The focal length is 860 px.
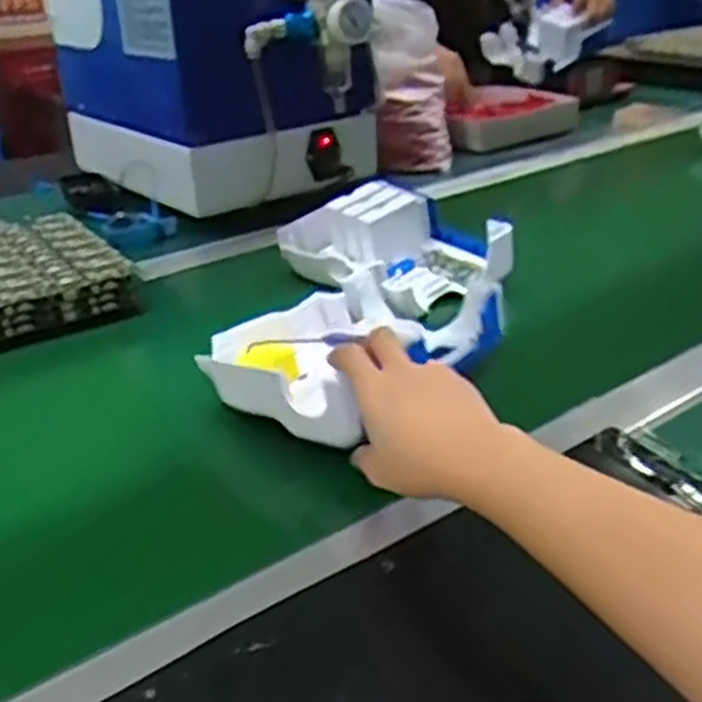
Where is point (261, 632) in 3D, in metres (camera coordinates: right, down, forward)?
(-0.043, 0.134, 0.408)

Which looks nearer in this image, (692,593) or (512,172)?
(692,593)

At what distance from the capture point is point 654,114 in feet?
4.540

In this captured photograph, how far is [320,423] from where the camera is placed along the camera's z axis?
0.512 metres

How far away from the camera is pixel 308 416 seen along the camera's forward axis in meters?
0.516

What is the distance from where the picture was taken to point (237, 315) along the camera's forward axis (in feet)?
3.112

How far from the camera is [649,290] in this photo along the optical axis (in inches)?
58.54

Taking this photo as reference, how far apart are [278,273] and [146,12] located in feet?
0.936

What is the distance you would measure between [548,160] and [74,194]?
0.581 m

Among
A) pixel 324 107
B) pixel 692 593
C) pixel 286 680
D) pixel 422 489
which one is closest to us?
pixel 692 593

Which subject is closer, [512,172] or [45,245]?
[45,245]

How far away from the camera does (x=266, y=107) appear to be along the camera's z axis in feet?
2.863

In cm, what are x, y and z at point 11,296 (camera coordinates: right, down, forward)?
(-27.1, -4.4, 68.1)

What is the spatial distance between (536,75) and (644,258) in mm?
348

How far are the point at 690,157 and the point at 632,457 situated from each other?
79.4 cm

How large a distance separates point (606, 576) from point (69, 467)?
89.2 cm

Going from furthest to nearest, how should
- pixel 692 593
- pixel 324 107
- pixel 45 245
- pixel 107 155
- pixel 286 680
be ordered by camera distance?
pixel 107 155, pixel 324 107, pixel 45 245, pixel 286 680, pixel 692 593

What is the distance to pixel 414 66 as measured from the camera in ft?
3.577

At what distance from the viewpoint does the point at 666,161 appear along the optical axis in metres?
1.249

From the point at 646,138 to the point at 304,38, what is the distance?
0.607m

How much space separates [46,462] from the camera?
3.575 ft

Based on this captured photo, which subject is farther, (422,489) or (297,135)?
(297,135)

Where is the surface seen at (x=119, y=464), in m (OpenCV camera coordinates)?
(-0.299, 0.147, 1.105)
